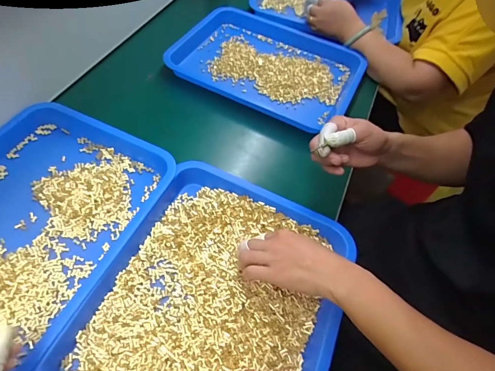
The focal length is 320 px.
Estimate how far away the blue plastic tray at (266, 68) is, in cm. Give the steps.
Edges: (186, 32), (351, 102)
True span ≈ 39.8 cm
Span in pixels = √((351 − 186)² + (102 − 32)²) = 179 px
Distance from the camera = focal length × true span / span in pixels = 320 × 39.8 / 179 = 71.2 cm
